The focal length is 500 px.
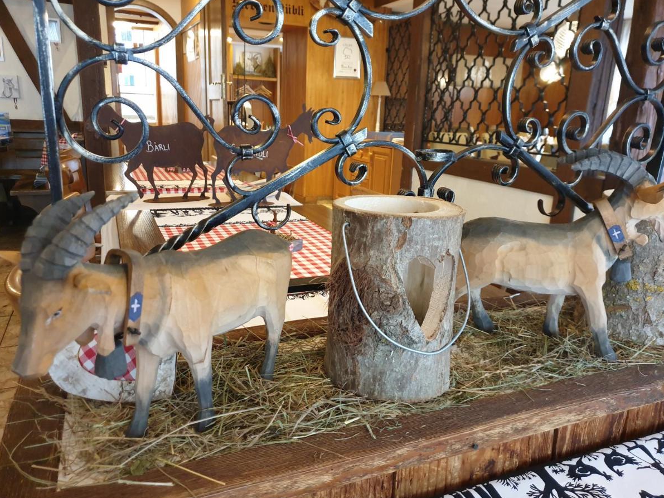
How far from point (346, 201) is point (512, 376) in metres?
0.42

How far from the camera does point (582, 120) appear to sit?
2.91ft

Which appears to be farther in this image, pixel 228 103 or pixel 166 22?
pixel 166 22

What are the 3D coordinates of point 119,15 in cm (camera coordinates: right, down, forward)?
(-308, -339, 723)

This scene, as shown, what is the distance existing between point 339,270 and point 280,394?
0.69ft

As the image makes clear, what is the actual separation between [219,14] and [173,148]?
1382 millimetres

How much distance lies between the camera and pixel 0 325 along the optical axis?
7.25 feet

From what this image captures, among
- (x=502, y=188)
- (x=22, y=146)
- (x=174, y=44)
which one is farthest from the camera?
(x=174, y=44)

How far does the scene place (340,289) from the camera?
768 millimetres

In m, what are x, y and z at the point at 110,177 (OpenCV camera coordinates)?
(-1.21, -0.39, 2.72)

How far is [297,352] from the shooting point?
0.90 meters

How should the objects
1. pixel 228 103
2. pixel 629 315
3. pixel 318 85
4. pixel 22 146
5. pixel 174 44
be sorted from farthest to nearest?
1. pixel 174 44
2. pixel 318 85
3. pixel 22 146
4. pixel 228 103
5. pixel 629 315

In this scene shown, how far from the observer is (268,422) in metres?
0.69

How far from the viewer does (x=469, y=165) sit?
6.61 ft

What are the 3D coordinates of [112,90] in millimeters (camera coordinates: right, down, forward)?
(-1421, -1027, 3232)

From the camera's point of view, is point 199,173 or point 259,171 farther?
point 199,173

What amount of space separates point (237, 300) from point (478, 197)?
61.7 inches

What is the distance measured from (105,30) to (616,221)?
2915mm

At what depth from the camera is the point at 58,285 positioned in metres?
0.51

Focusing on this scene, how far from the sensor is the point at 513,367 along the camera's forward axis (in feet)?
2.90

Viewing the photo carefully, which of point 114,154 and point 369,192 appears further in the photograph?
point 369,192

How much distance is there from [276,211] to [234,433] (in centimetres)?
141

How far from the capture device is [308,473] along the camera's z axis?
2.03ft
